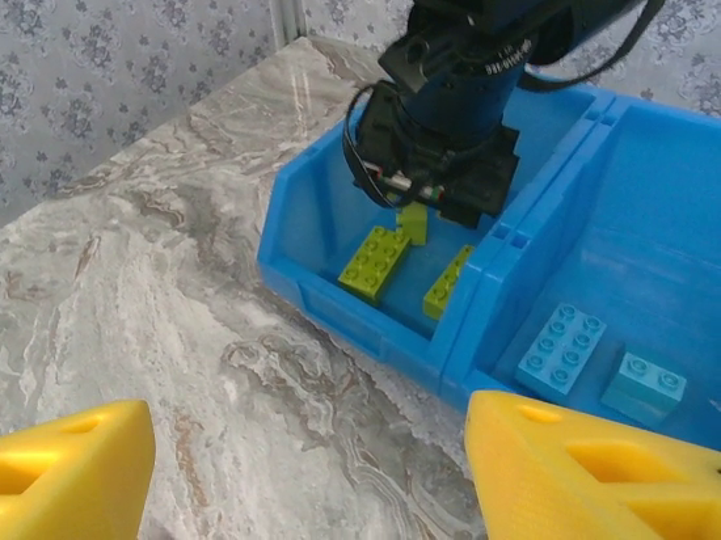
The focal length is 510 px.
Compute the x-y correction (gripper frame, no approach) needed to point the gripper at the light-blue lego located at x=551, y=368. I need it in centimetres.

right: 15.6, down: 14.6

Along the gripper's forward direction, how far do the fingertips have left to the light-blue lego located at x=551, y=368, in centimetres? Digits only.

18.1

